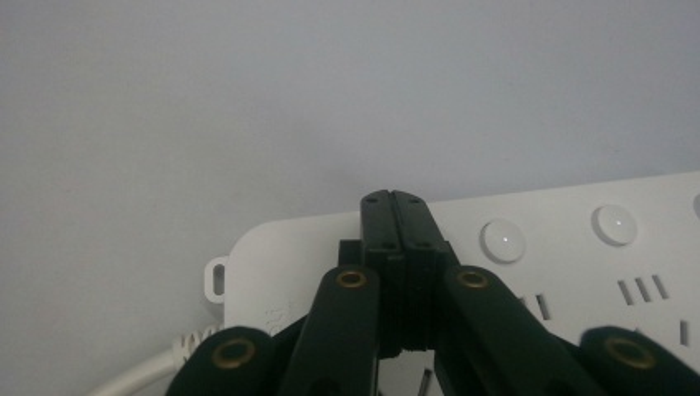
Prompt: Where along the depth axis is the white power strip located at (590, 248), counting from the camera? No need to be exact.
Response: 12cm.

